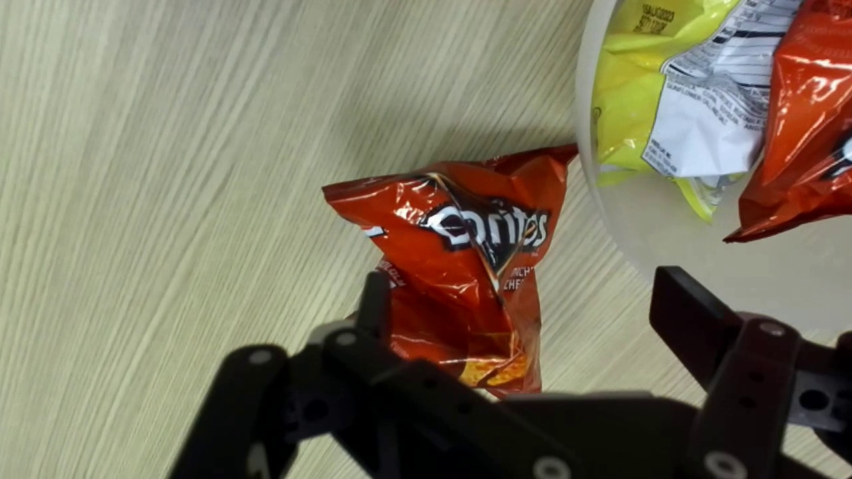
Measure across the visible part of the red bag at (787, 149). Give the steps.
True size ≈ 7.3 cm
Endpoints: (787, 32), (787, 230)
Size in the image = 230 - 32 = 198 px
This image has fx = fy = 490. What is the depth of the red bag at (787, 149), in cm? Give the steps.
Distance = focal length × true size / size in the image = 490 × 7.3 / 198 = 18.1 cm
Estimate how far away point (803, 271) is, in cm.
27.1
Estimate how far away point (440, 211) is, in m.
0.202
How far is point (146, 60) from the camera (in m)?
0.242
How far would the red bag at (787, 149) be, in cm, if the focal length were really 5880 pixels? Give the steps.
Distance = focal length × true size / size in the image = 5880 × 7.3 / 198 = 216.8 cm
